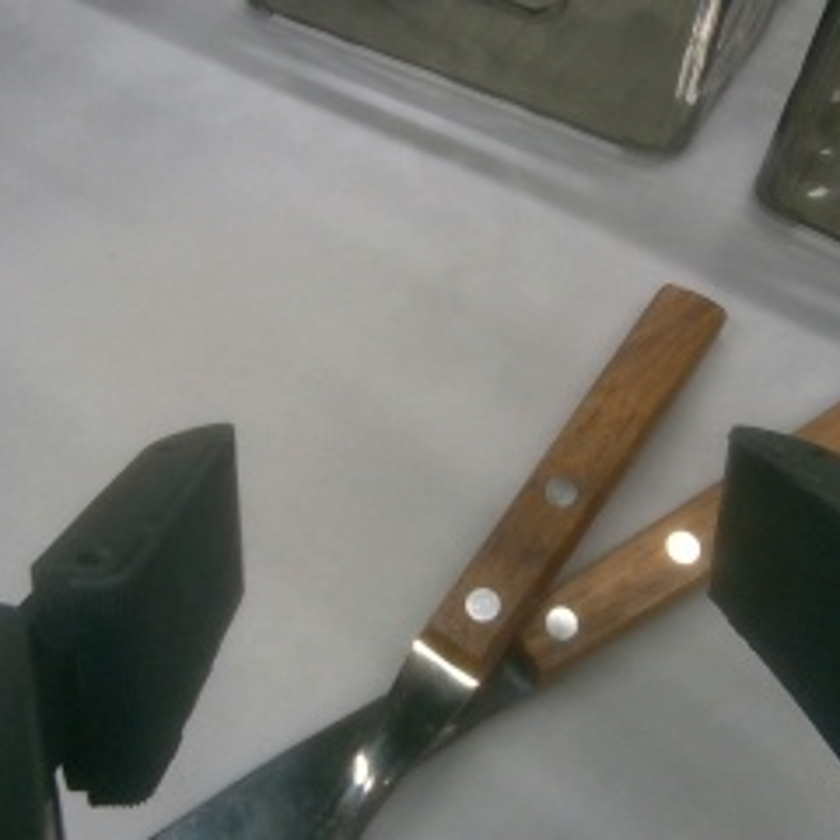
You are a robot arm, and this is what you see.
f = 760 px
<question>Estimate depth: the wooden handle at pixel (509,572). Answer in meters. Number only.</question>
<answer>0.135</answer>
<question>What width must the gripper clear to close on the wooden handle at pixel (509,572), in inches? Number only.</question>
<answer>0.5</answer>
